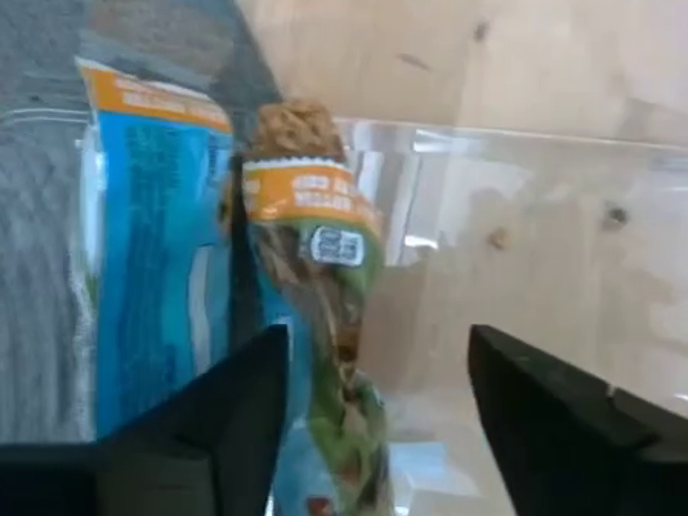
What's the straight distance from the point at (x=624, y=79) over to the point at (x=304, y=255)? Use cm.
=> Roughly 10.4 cm.
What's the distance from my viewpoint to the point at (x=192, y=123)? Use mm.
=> Looks like 82 mm.
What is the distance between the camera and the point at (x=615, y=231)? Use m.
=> 0.134 m from the camera.
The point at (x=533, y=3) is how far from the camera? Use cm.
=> 12.8 cm from the camera.
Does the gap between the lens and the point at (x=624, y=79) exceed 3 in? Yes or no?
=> Yes
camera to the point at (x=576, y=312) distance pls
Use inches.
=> Roughly 5.3 in.
